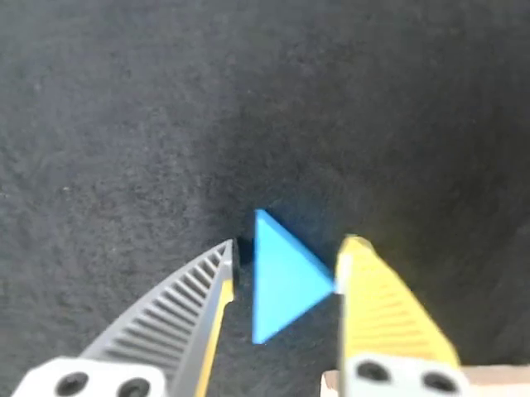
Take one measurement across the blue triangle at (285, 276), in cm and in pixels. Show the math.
Physical span ≈ 2.3 cm
Endpoints: (252, 276), (332, 277)
Span in pixels = √((332 - 252)² + (277 - 276)²) = 80 px
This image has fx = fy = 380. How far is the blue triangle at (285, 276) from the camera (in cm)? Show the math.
Distance from the camera = focal length · physical span / span in pixels = 380 · 2.3 / 80 = 10.9 cm
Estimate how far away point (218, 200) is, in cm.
9.6
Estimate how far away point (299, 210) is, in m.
0.10
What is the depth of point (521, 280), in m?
0.11
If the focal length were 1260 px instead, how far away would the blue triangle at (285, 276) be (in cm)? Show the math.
Distance from the camera = focal length · physical span / span in pixels = 1260 · 2.3 / 80 = 36.2 cm
